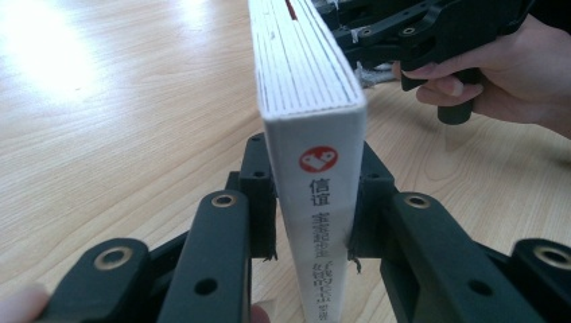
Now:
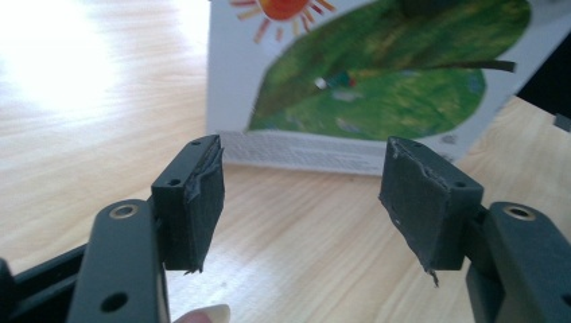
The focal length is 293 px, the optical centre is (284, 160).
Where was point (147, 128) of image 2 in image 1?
[128, 135]
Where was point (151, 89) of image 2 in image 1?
[131, 93]
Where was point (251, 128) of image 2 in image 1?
moved
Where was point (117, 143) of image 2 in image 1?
[100, 153]
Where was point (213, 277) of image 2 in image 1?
hidden
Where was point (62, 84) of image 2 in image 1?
[42, 99]
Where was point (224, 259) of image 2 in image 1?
hidden
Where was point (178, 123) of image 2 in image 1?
[159, 125]
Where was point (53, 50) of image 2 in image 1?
[31, 65]
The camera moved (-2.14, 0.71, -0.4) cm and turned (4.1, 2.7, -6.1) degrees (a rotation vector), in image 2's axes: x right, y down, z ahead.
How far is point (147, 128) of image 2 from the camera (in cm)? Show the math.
Match in image 1: (128, 135)
Lens distortion: small
With the camera's turn undone = (128, 135) rotated by (-4.1, -2.7, 6.1) degrees = (113, 138)
Parallax in x = 113 − 147 = -34 px
Pixels from centre = 113 − 284 = -171 px
Depth = (focal length × move right − pixels from centre × move ahead) ÷ parallax = (293 × (-2.14) − (-171) × (-0.4)) ÷ (-34) = (-627.02 − 68.4) ÷ (-34) = -695.42 ÷ (-34) = 20.5 cm
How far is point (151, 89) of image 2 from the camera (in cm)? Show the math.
Match in image 1: (131, 93)
Lens distortion: small
With the camera's turn undone = (131, 93) rotated by (-4.1, -2.7, 6.1) degrees = (123, 97)
Parallax in x = 123 − 151 = -28 px
Pixels from centre = 123 − 284 = -161 px
Depth = (focal length × move right − pixels from centre × move ahead) ÷ parallax = (293 × (-2.14) − (-161) × (-0.4)) ÷ (-28) = (-627.02 − 64.4) ÷ (-28) = -691.42 ÷ (-28) = 24.7 cm
